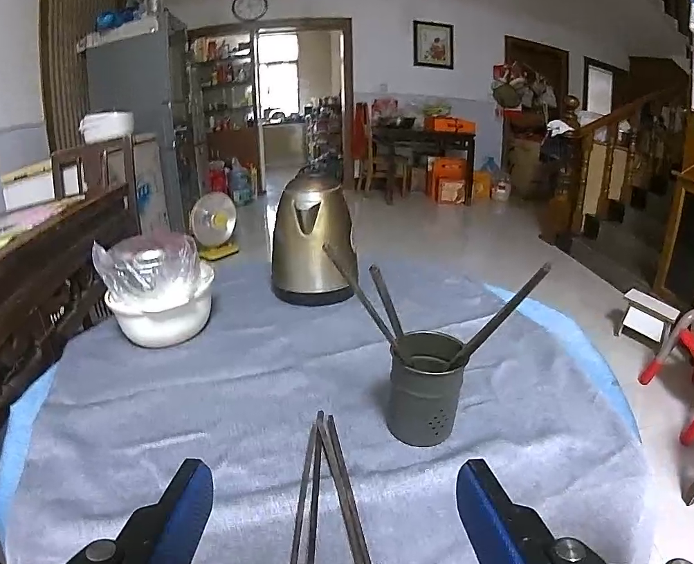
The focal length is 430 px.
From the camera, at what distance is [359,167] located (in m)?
4.748

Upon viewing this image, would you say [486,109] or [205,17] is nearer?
[205,17]

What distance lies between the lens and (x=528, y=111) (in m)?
4.820

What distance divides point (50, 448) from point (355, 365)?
424 millimetres

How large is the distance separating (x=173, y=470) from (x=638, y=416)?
1.619 m

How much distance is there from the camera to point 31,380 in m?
0.534

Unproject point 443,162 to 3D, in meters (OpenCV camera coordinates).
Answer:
(1.021, -1.288, 4.341)

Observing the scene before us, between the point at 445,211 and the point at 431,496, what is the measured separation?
383.0 cm

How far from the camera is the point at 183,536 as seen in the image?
8.3 cm

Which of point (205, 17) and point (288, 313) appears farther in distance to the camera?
point (205, 17)

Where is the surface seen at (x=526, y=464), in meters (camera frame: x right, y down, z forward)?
(0.198, 0.189, 0.401)

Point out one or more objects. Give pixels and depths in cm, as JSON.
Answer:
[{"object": "gold kettle", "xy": [312, 248], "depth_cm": 71.5}, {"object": "grey-green metal utensil holder", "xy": [425, 389], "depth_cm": 40.3}, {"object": "round table", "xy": [208, 407], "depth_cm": 49.1}]

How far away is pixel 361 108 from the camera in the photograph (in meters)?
4.484

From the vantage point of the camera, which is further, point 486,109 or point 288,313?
point 486,109

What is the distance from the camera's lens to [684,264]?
6.101 ft

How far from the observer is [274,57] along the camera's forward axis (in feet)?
14.679

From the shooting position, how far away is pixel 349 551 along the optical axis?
12.27 inches

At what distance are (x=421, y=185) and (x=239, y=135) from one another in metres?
2.091
